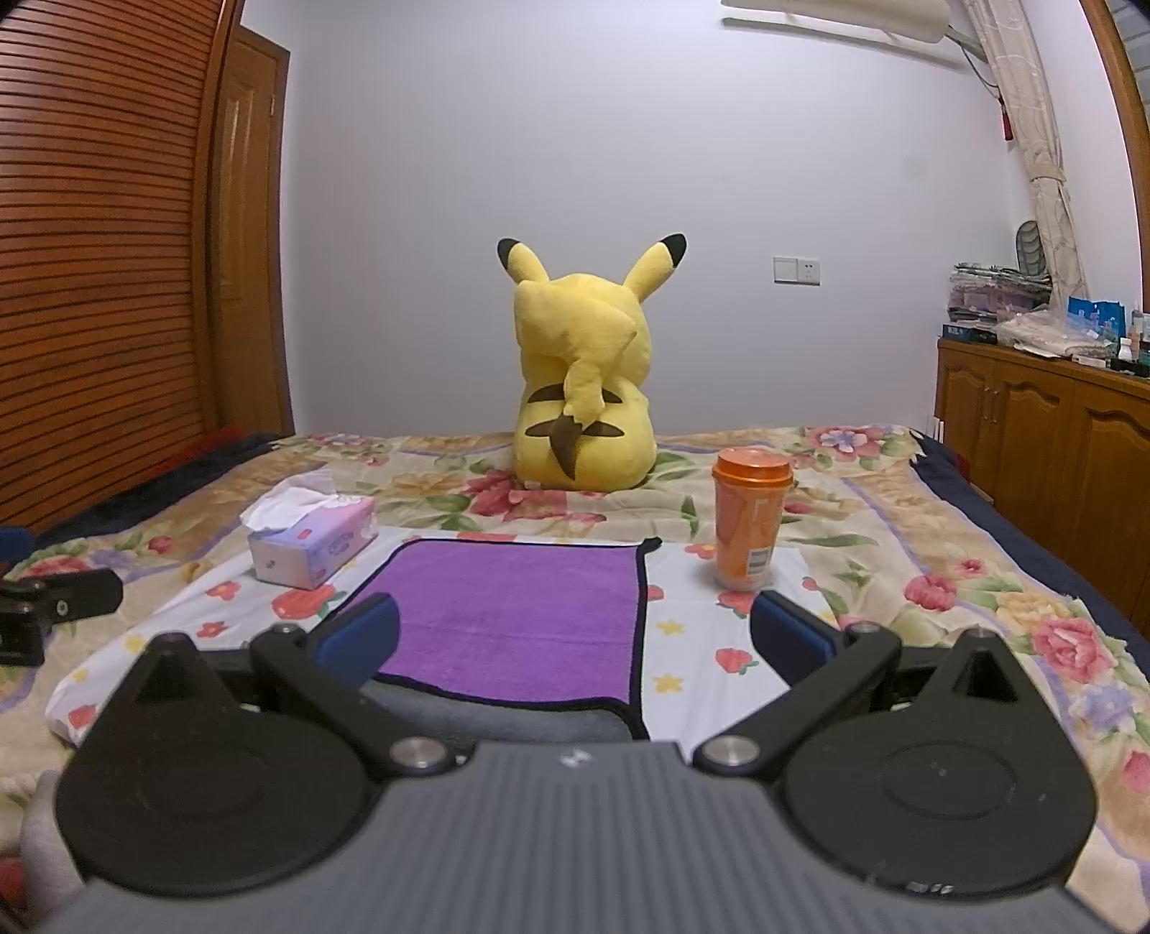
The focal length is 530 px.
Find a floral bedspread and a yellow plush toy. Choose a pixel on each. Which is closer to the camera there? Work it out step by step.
Floral bedspread: at (892, 556), depth ≈ 58.0 cm
Yellow plush toy: at (584, 432), depth ≈ 80.9 cm
Compare the depths: 58.0 < 80.9
Closer: floral bedspread
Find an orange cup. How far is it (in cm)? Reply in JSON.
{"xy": [752, 478], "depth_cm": 47.1}
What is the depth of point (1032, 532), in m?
1.073
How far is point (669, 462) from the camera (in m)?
0.987
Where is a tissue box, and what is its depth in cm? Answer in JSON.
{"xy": [301, 556], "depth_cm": 49.5}
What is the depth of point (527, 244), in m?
1.699
